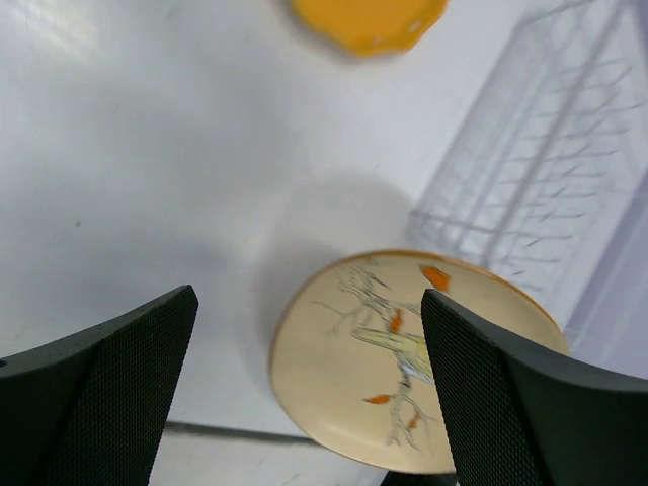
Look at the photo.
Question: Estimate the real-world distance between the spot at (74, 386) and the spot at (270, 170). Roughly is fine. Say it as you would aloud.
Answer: twenty-six centimetres

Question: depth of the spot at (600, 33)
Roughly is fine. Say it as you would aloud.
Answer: fifty-three centimetres

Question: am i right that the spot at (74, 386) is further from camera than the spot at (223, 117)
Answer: no

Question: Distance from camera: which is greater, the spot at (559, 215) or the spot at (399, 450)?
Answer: the spot at (559, 215)

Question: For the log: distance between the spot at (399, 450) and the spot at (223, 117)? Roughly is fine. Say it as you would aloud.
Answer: twenty-nine centimetres

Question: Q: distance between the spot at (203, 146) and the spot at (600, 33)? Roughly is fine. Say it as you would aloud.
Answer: fifty-seven centimetres

